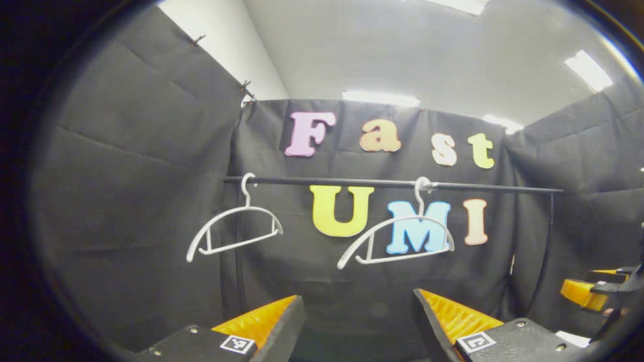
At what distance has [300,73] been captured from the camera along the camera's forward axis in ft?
8.436

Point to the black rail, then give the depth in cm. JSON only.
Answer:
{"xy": [395, 184], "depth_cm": 48.9}

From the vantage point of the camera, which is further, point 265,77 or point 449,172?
point 265,77

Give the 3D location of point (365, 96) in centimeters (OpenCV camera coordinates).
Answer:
(61.0, -146.3, 288.6)

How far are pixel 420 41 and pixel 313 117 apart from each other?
1.744m

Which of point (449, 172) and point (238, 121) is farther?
point (238, 121)

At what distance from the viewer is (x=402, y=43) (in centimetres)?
176.0

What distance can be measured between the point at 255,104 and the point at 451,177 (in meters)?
1.441

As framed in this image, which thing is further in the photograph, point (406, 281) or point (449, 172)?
point (449, 172)

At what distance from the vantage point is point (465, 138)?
1.181m

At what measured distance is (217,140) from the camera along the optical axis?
3.799ft

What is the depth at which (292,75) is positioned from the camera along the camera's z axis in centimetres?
264.8

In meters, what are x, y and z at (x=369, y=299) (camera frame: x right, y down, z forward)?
(0.214, 0.668, 0.865)

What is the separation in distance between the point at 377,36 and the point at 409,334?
2.950 m

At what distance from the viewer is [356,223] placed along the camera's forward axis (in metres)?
1.035

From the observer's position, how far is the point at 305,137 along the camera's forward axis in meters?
1.284

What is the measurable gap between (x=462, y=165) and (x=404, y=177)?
0.433 metres

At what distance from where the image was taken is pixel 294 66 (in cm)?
244.2
